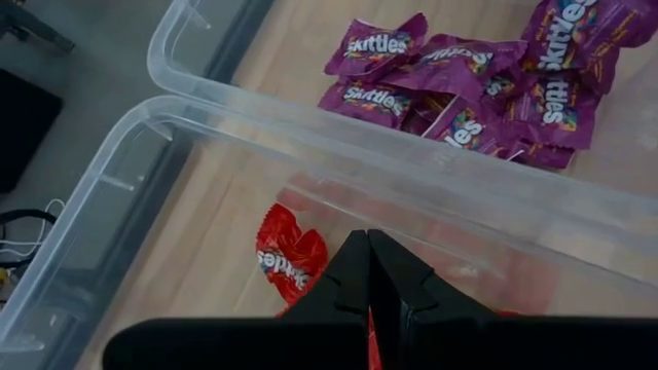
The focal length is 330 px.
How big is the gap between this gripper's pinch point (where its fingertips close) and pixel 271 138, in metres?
0.066

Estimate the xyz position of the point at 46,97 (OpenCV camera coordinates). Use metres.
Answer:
(-1.575, -0.502, 1.823)

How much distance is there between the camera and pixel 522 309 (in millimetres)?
214

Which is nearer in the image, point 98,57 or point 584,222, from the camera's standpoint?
point 584,222

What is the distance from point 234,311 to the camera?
275mm

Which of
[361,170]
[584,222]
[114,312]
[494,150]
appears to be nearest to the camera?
[584,222]

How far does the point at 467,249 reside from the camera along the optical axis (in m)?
0.235

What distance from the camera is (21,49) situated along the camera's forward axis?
221.6 cm

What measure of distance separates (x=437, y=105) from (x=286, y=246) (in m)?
0.155

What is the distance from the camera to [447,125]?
243 mm

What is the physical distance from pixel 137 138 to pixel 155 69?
0.037 metres

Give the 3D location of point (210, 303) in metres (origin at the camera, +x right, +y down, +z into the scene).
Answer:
(-0.104, 0.099, 0.284)

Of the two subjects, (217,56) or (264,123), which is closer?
(264,123)

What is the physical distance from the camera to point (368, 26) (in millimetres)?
283

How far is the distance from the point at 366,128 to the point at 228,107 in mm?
68

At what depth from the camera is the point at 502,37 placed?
279mm

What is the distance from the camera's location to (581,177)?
0.227 meters

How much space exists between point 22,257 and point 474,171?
6.864 ft

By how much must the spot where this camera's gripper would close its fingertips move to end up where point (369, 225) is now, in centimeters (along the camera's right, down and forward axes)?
(2.0, 1.1, 15.4)

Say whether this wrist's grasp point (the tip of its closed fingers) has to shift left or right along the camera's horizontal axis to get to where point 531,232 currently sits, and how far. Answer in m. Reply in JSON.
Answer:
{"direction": "right", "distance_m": 0.055}

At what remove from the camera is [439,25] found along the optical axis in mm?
302

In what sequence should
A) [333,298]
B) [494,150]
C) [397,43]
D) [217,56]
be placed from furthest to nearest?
[217,56], [397,43], [494,150], [333,298]

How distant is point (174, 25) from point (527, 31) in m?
0.218

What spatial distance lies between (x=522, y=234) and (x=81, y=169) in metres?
2.062

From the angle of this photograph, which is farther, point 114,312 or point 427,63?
point 114,312

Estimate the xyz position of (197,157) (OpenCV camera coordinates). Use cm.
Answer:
(-13.7, -3.1, 34.2)

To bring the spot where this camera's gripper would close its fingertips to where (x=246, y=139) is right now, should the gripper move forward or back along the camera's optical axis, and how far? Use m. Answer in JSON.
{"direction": "forward", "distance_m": 0.043}
